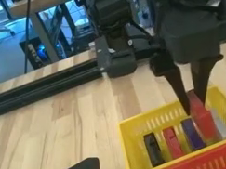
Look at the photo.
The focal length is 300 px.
Q1. Tell me how far it is between the spot at pixel [169, 74] and the spot at pixel [55, 52]. [centimetres] Leave out the unit.
A1. 181.1

Q2. Check which of the spot at pixel [126, 135] and the spot at pixel [50, 150] is farther from the camera.
A2. spot at pixel [50, 150]

Q3. what depth is the spot at pixel [37, 46] at
[centimetres] Leave out the unit.
A3. 269.7

Q4. How far away from the viewer does the spot at pixel [169, 74] sit in centimetres? Leave out the unit.
A4. 34.4

Q5. Which is nearer to the camera, would you say: the spot at pixel [55, 52] or the spot at pixel [31, 147]?
A5. spot at pixel [31, 147]

